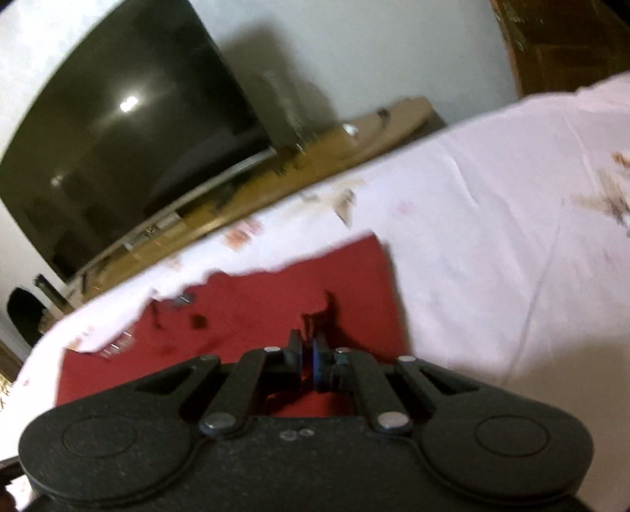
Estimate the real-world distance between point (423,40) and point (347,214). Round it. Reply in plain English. About 0.99 m apart.
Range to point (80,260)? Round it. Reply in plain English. I'd say 1.03 m.
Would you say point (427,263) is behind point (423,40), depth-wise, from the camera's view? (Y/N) N.
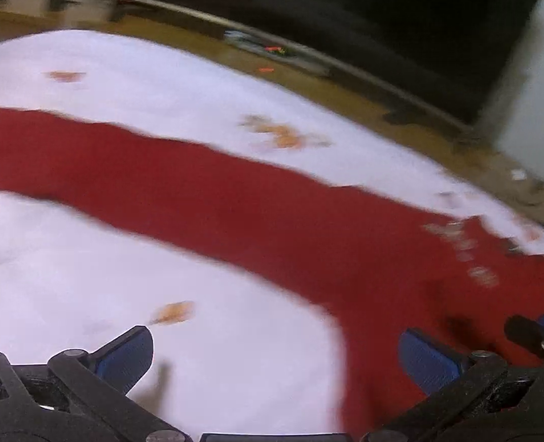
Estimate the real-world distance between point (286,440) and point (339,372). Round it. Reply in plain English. About 0.15 m apart.
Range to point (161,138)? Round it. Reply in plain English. I'd say 0.31 m.
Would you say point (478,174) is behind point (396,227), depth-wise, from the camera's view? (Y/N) Y.
